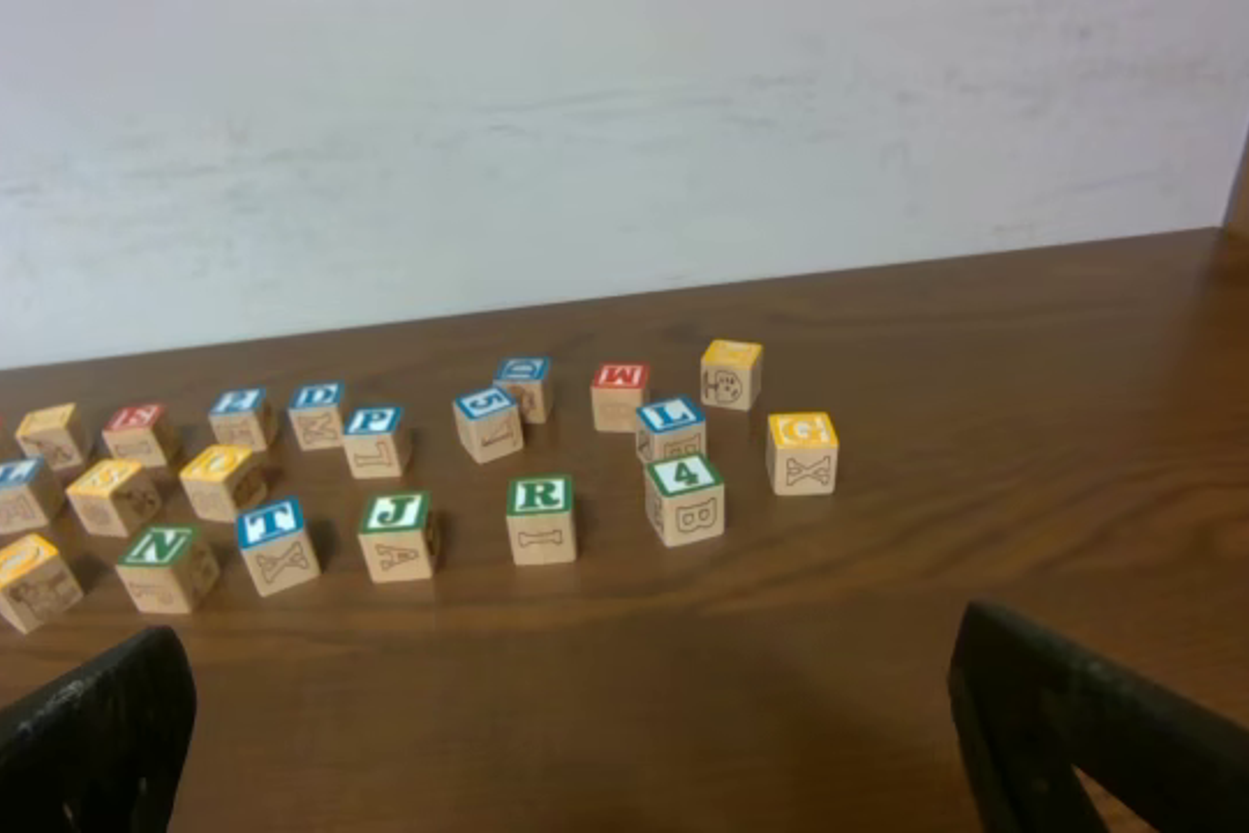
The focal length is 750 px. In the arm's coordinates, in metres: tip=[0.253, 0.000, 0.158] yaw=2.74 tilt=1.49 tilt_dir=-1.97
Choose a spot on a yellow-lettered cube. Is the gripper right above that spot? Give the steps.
Yellow-lettered cube: pixel (24, 577)
Going straight down, the gripper lands: below the image
Error right in the image ≈ -0.263 m
Error up in the image ≈ 0.198 m
Image right, in the arm's axes = (cos(yaw), sin(yaw)) = (cos(2.74), sin(2.74)) = (-0.920, 0.391)
Image up, in the arm's axes = (-sin(yaw), cos(yaw)) = (-0.391, -0.920)
Move = error right × image right + error up × image up = -0.263 × (-0.920, 0.391) + 0.198 × (-0.391, -0.920) = (0.165, -0.285) m
Target = tip + move = (0.253, 0.000) + (0.165, -0.285) = (0.418, -0.285) m
Distance to move = √(0.165² + (-0.285)²) = 0.329 m
Lined up (within 0.02 m)? 0.329 ≥ 0.02, so no
